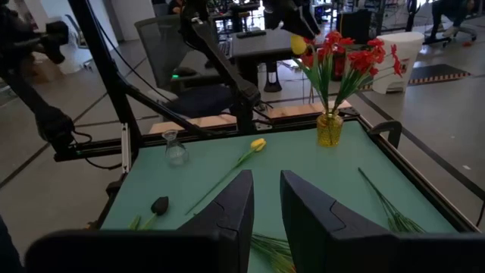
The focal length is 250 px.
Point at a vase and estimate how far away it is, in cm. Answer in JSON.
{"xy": [329, 120], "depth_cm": 69.2}
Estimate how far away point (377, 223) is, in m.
0.488
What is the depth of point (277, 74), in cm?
353.3
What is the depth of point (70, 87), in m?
4.416
